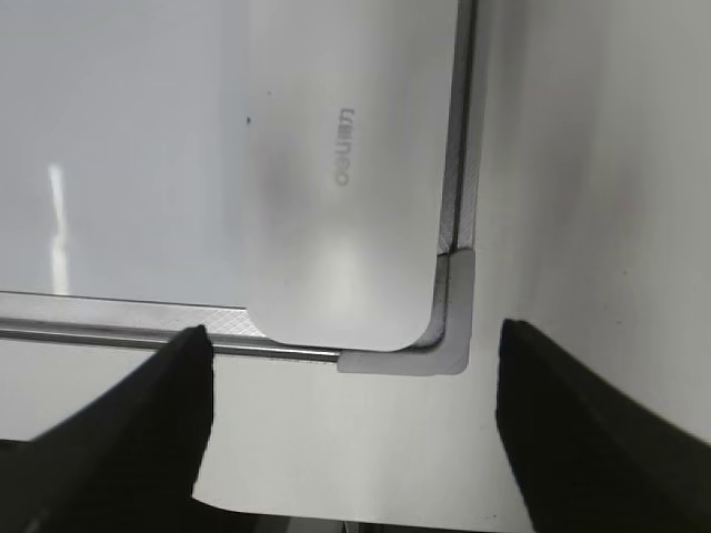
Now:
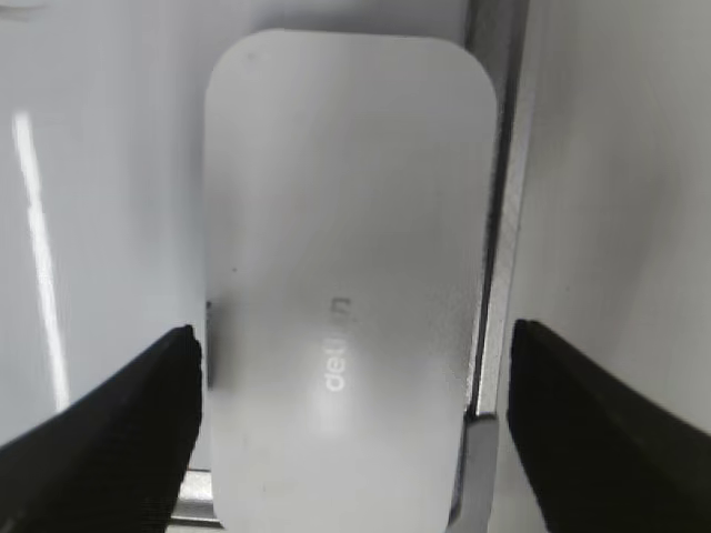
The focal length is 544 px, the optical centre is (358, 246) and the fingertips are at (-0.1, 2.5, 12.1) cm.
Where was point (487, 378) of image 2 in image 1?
[465, 215]
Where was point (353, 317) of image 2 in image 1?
[356, 125]
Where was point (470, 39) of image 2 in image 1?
out of view
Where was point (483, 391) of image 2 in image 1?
[462, 226]
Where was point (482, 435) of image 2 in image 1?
[462, 262]
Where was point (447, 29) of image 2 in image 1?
out of view
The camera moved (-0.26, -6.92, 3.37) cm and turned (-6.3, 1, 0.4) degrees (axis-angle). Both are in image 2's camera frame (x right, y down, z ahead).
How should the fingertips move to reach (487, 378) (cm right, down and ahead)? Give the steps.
In image 1: (465, 215)
Lens distortion: small
Without the rotation = (465, 215) rotated by (6.3, -1, -0.4) degrees = (456, 154)
Shift in y = 154 - 378 = -224 px
Pixels from centre = 154 - 246 = -92 px
Depth = (focal length × move down - pixels from centre × move ahead) / shift = (544 × (-6.92) - (-92) × 3.37) / (-224) = (-3764.48 - (-310.04)) / (-224) = -3454.44 / (-224) = 15.4 cm
Right of the camera = (x - centre x) × depth / focal length = (487 - 358) × 15.4 / 544 = 3.7 cm
Down from the camera = (y - centre y) × depth / focal length = (378 - 246) × 15.4 / 544 = 3.7 cm
Offset = (right, down, depth) - fingertips = (3.7, 3.7, 15.4) - (-0.1, 2.5, 12.1) = (3.8, 1.2, 3.3) cm
If I closed now, would that point be between the fingertips? no
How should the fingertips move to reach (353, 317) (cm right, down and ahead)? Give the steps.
In image 1: (356, 125)
Lens distortion: small
Without the rotation = (356, 125) rotated by (6.3, -1, -0.4) degrees = (345, 60)
Shift in y = 60 - 317 = -257 px
Pixels from centre = 60 - 246 = -186 px
Depth = (focal length × move down - pixels from centre × move ahead) / shift = (544 × (-6.92) - (-186) × 3.37) / (-257) = (-3764.48 - (-626.82)) / (-257) = -3137.66 / (-257) = 12.2 cm
Right of the camera = (x - centre x) × depth / focal length = (353 - 358) × 12.2 / 544 = -0.1 cm
Down from the camera = (y - centre y) × depth / focal length = (317 - 246) × 12.2 / 544 = 1.6 cm
Offset = (right, down, depth) - fingertips = (-0.1, 1.6, 12.2) - (-0.1, 2.5, 12.1) = (0.0, -0.9, 0.1) cm
If I closed now, would that point be between the fingertips? yes
